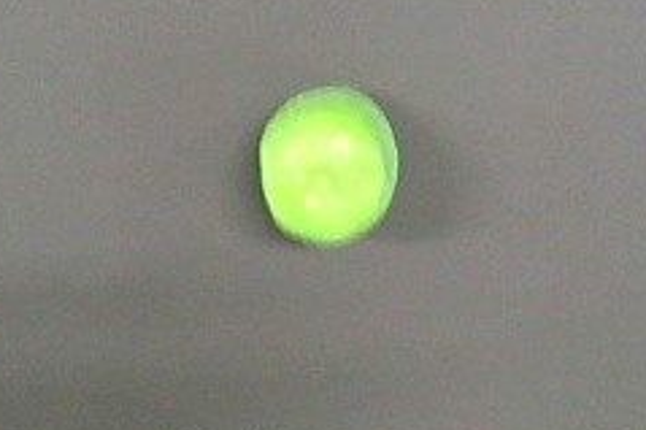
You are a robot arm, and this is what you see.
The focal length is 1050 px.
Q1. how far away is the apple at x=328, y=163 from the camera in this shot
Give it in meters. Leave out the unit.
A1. 0.504

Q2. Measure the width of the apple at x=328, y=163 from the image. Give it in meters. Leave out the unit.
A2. 0.070

